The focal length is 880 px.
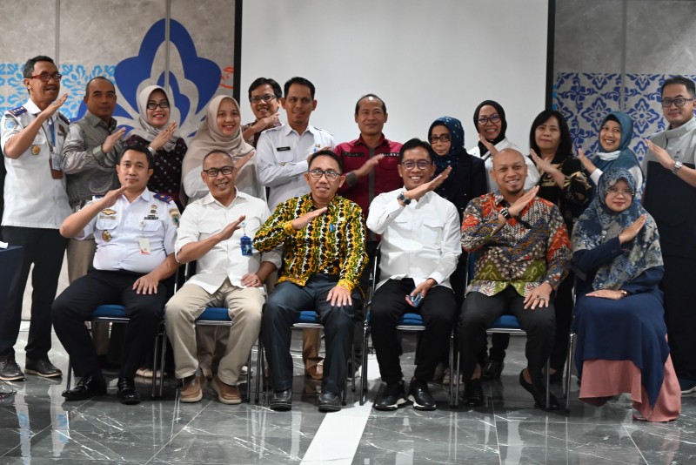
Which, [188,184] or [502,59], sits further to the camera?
[502,59]

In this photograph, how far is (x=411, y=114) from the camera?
6.18 meters

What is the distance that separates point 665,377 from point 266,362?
7.00 ft

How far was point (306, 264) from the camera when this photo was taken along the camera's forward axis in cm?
469

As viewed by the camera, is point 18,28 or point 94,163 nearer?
point 94,163

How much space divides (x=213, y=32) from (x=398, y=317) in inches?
128

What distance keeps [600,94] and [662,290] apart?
215 centimetres

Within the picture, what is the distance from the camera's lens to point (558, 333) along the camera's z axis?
4.82 metres

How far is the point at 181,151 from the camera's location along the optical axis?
5113mm

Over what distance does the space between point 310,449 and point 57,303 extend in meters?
1.61

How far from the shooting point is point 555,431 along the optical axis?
161 inches

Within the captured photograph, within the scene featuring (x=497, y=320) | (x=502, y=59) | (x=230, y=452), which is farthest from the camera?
(x=502, y=59)

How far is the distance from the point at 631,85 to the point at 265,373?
141 inches

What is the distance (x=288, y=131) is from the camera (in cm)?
527

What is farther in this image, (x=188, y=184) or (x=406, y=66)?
(x=406, y=66)

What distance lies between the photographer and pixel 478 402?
4.52 metres

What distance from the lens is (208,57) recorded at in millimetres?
6738

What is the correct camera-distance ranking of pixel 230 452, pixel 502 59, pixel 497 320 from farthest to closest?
1. pixel 502 59
2. pixel 497 320
3. pixel 230 452

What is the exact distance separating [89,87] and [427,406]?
104 inches

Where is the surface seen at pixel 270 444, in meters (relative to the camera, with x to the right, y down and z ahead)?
(-0.34, 0.92, 3.83)

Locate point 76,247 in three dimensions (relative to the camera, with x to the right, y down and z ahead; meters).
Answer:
(-1.56, 0.09, 5.06)

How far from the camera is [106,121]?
16.9 ft

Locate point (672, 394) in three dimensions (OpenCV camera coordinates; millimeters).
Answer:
(1588, 789, 4305)
